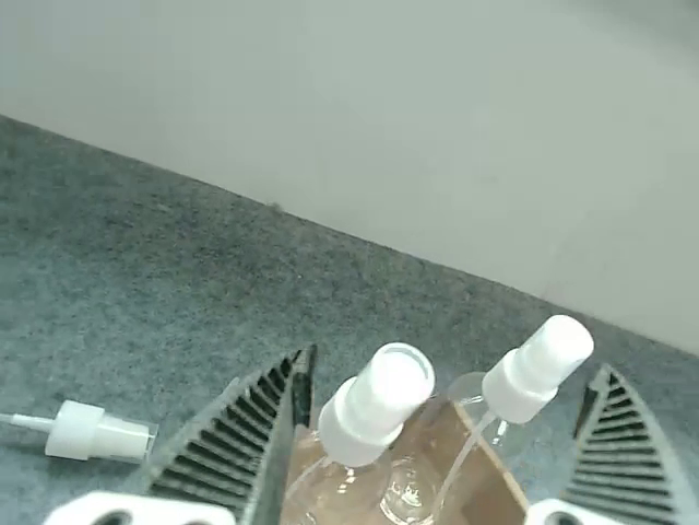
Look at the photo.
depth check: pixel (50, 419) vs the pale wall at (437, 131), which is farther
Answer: the pale wall at (437, 131)
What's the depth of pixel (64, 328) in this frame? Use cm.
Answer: roughly 26.6cm
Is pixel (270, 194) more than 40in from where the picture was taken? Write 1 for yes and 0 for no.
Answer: 0
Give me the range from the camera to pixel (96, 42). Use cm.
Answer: roughly 32.1cm
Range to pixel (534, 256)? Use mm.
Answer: roughly 395mm
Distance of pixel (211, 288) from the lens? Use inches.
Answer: roughly 12.5in
